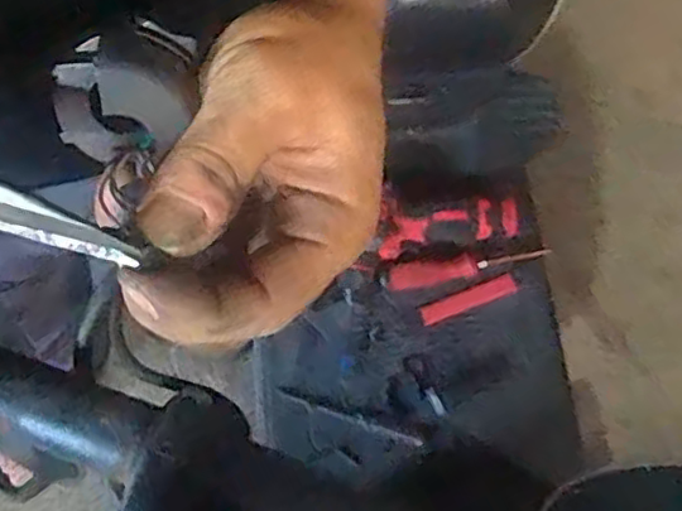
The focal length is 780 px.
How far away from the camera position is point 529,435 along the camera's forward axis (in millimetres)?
922

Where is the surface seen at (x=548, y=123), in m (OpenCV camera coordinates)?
(0.254, -0.170, 0.964)

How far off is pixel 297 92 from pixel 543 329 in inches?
29.72

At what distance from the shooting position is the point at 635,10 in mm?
1452

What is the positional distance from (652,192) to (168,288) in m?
1.276

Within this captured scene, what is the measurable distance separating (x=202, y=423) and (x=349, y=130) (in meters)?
0.093

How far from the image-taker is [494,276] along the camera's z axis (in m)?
0.909

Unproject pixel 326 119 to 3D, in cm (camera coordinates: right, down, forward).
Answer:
(-0.5, -4.1, 22.3)

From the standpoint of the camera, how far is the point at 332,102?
22.3 centimetres

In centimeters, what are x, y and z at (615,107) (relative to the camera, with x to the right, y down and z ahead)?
(47.7, -26.7, 137.1)

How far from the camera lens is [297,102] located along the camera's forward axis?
21.5 centimetres

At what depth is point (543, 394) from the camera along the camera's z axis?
92.7 centimetres

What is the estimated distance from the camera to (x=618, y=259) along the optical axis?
4.311ft

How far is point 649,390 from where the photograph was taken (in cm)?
126.9

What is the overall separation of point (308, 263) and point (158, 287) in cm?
4.3

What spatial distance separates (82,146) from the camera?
256 mm
